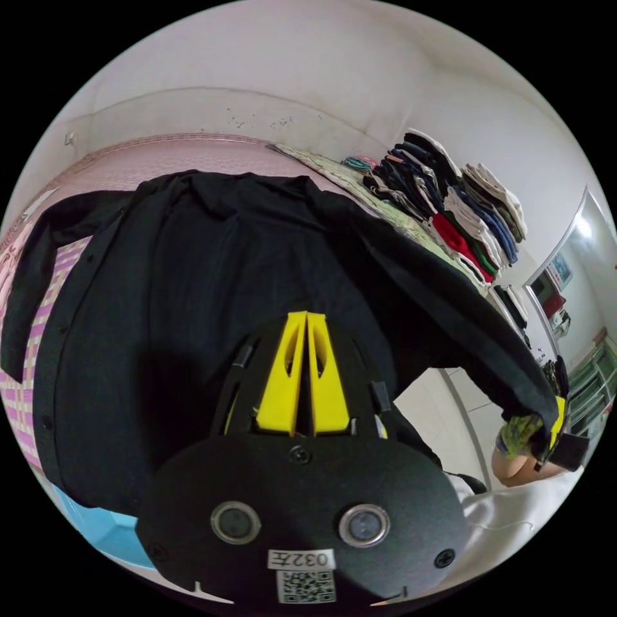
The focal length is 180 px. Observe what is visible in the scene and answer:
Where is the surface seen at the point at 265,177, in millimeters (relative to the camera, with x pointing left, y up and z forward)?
(119, 371, 394)

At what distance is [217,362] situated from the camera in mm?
123

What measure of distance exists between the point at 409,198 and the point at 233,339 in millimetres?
982

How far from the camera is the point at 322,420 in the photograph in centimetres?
6.2

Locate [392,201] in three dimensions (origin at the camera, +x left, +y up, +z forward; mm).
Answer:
(-397, 546, 714)

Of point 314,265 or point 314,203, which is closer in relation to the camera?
point 314,265

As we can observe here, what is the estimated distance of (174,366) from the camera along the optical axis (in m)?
0.102

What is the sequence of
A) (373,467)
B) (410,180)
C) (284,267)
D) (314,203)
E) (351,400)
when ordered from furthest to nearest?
(410,180) > (314,203) > (284,267) > (351,400) > (373,467)

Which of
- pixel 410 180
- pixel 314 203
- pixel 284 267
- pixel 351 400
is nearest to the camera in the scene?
pixel 351 400

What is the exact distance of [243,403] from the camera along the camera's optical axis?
0.212 feet

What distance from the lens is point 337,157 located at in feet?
4.745

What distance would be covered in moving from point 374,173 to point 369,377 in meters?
1.016

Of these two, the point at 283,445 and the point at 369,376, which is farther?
the point at 369,376

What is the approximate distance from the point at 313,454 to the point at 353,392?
0.033m

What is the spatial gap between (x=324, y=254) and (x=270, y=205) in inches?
6.05

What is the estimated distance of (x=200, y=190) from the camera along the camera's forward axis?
0.771ft

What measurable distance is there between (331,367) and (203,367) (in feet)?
0.305

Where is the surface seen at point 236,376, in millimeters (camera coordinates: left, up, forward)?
(33, -28, 76)

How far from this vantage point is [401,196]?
684 mm

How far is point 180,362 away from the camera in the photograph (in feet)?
0.350

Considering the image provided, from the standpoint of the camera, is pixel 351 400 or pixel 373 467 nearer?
pixel 373 467

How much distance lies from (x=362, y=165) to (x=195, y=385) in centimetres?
216.8

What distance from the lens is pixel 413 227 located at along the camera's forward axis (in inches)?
23.49
